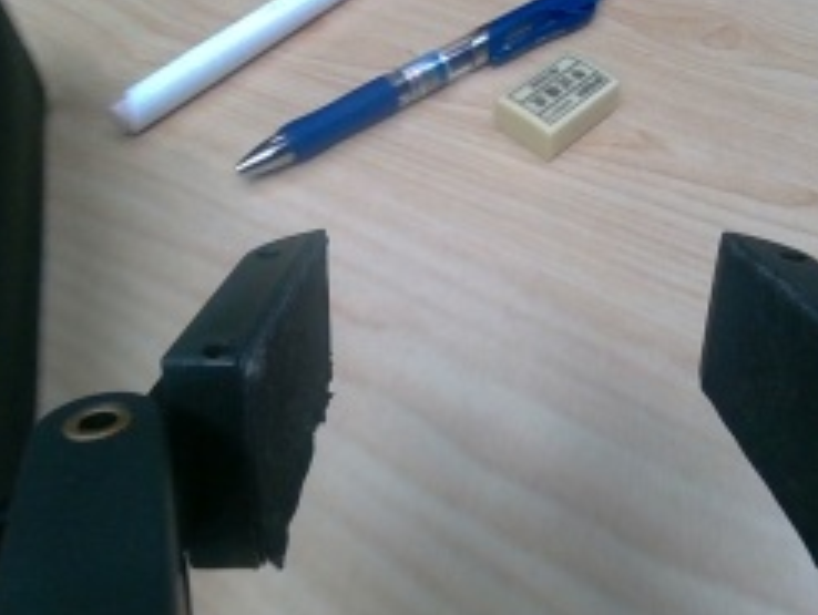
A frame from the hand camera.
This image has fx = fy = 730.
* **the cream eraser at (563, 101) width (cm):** 2.4
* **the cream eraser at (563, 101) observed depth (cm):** 22.0
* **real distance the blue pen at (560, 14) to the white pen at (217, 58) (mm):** 117
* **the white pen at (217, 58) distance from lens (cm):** 24.2
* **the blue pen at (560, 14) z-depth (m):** 0.249
